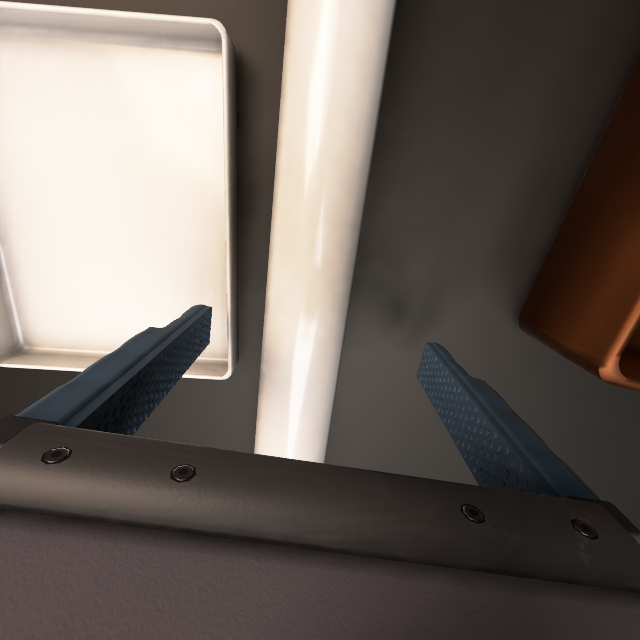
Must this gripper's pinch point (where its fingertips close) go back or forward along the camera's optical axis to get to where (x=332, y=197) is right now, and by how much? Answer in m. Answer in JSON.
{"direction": "back", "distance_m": 0.039}

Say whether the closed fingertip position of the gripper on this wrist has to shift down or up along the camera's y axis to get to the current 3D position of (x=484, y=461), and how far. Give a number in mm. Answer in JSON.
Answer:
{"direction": "down", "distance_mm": 39}

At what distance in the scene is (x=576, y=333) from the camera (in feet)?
0.607

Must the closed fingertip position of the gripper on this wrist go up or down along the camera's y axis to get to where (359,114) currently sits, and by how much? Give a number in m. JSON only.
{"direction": "up", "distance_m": 0.110}

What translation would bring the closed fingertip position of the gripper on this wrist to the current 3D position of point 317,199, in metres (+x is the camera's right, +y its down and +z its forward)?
(0.000, -0.073, -0.040)

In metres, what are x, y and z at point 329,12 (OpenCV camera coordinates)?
(0.004, -0.131, 0.145)

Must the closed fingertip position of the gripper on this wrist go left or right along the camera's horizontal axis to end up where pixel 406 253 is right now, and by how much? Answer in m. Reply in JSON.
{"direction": "right", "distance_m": 0.059}

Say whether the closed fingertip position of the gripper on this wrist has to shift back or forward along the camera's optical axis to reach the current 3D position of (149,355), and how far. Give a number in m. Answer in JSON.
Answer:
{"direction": "back", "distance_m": 0.076}

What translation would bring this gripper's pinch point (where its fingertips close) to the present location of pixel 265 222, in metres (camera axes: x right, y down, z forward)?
(-0.034, -0.077, 0.013)

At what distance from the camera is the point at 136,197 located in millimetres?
214

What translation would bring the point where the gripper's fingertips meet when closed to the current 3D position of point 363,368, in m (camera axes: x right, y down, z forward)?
(0.034, 0.022, 0.046)

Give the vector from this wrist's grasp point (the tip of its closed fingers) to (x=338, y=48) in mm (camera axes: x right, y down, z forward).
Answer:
(10, -132, -59)

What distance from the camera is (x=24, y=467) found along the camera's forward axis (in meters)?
0.062

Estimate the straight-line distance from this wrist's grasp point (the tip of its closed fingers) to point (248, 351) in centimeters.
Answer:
6.6

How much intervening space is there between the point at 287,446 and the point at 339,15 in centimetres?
22.1

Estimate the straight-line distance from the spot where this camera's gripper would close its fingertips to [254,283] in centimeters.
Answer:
6.4

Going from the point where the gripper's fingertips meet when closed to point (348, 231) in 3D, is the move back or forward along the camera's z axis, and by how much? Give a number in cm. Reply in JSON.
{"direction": "back", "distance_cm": 2.9}

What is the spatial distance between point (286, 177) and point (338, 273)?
2.17 inches

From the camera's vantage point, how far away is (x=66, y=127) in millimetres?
201

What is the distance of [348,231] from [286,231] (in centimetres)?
3.2
